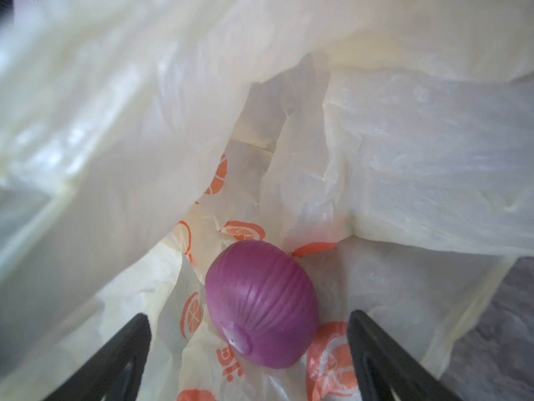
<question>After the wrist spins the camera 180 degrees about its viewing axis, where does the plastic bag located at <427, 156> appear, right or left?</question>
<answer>Left</answer>
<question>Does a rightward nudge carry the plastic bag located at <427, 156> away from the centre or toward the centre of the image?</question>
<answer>Away from the centre</answer>
